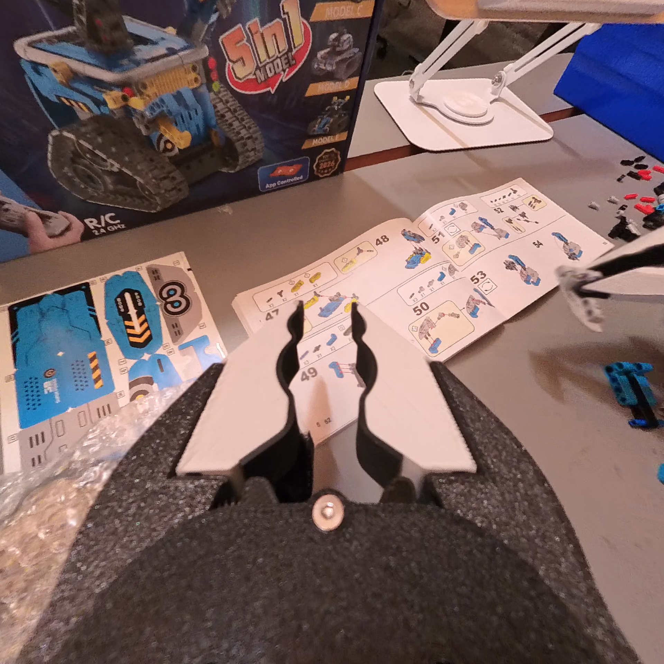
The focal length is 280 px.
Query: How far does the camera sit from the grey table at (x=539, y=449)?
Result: 19.1 cm.
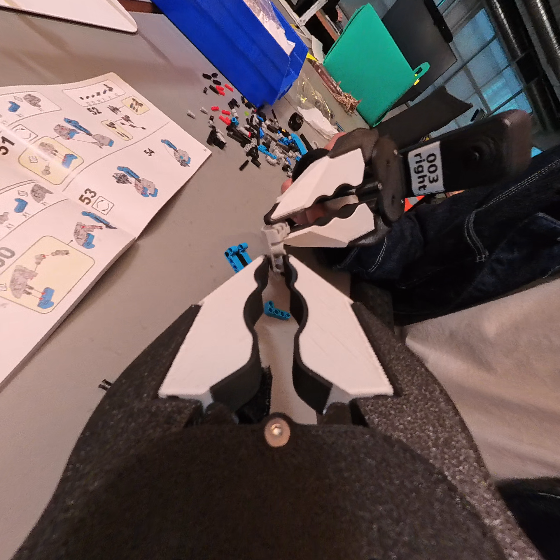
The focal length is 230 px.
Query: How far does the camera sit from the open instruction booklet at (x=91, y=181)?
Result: 18.5 cm.
